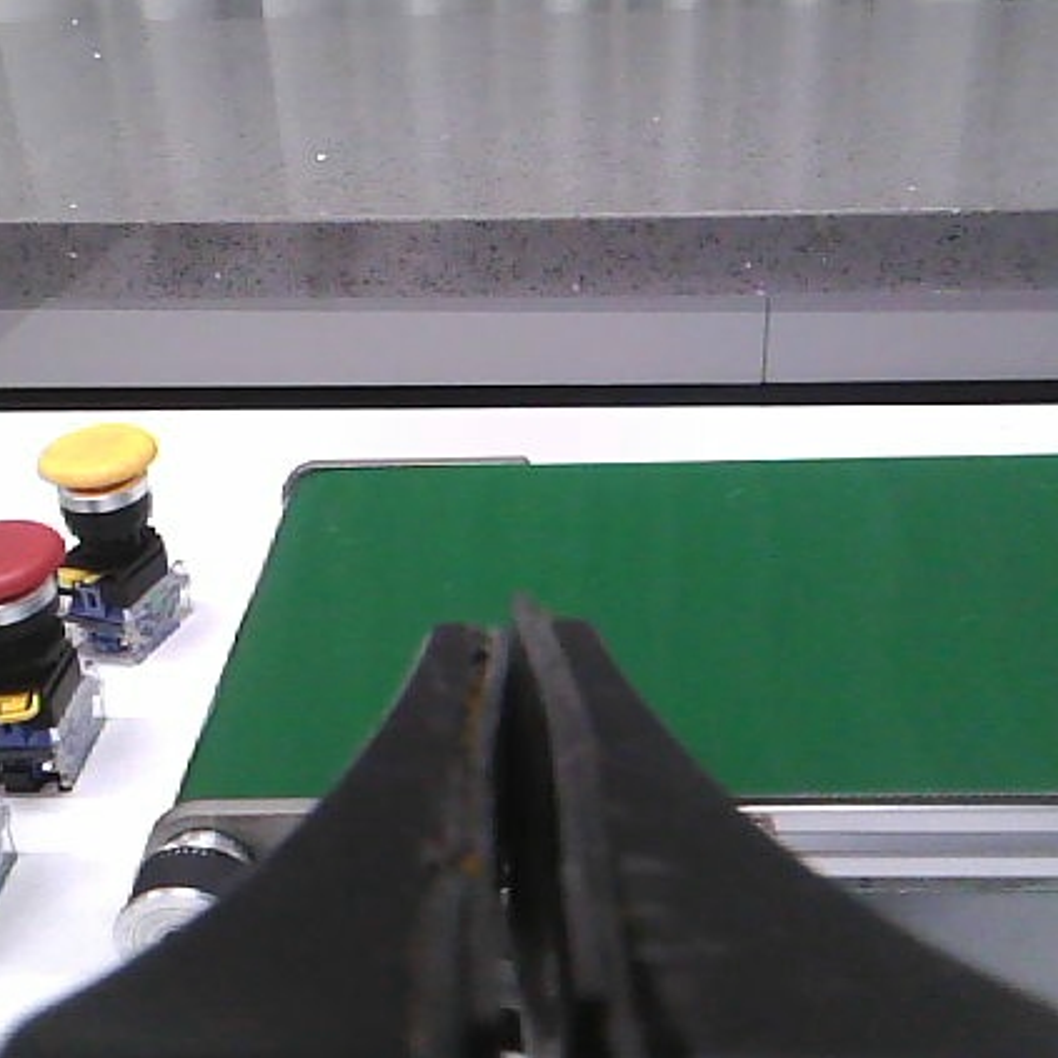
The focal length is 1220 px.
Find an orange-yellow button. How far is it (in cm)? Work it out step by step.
Pixel: (108, 453)
Edge pixels: (41, 457), (153, 457)
Span in the image = 153 − 41 = 112 px
Physical span ≈ 3.6 cm
Depth = focal length × physical span ÷ span in the image = 1220 × 3.6 ÷ 112 = 39.2 cm
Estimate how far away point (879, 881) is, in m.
0.271
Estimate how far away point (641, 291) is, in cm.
56.9
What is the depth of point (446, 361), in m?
0.598
